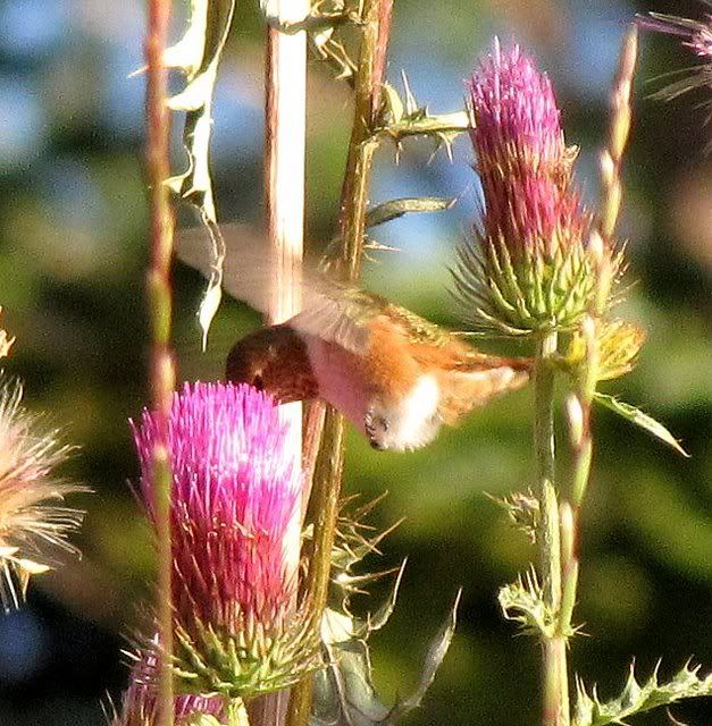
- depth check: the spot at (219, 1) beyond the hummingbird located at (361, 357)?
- no
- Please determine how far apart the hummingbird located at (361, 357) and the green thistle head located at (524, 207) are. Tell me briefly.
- I'd say 2.8 inches.
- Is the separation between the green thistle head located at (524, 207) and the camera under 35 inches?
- yes
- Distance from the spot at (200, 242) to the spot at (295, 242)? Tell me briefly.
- That's roughly 1.4 inches.
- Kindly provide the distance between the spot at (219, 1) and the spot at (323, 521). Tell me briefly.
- roughly 4.0 inches
